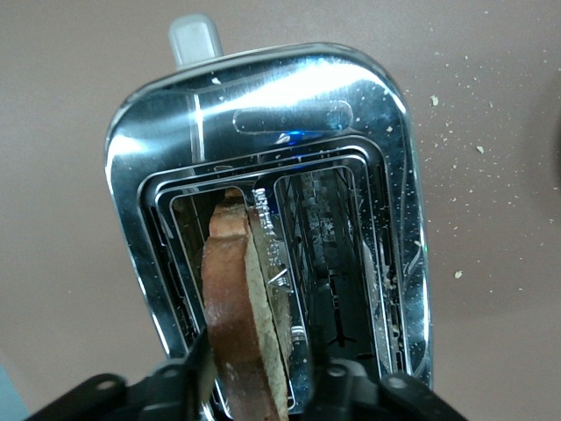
- Depth estimate for the point at 95,310, please. Report lengths in cm. Answer in JSON.
- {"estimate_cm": 40}
- Say which is nearer to the lens: the point at 7,218 or the point at 283,385. Answer in JSON.
- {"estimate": "point at 283,385"}
- What's the z-distance of the point at 111,353 from the camera? Report lengths in cm. Answer in JSON.
- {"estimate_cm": 42}
